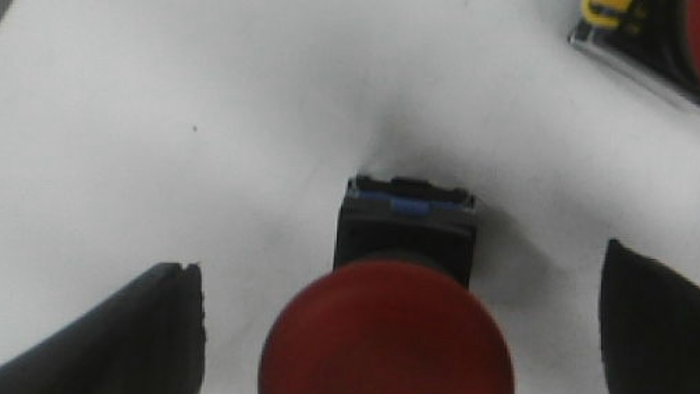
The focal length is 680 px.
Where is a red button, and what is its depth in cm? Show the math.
Location: (387, 376)
Opposite edges: (265, 343), (505, 343)
Apparent size = 505 - 265 = 240 px
Physical size ≈ 3.6 cm
Depth = focal length × physical size / apparent size = 680 × 3.6 / 240 = 10.2 cm
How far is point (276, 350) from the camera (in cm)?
10.3
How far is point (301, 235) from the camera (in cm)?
17.3
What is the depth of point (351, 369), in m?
0.101
